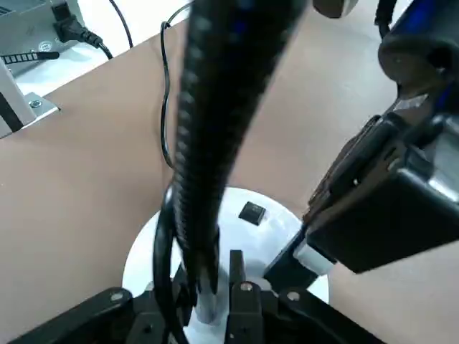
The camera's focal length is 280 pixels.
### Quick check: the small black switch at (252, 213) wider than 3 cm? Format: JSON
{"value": false}

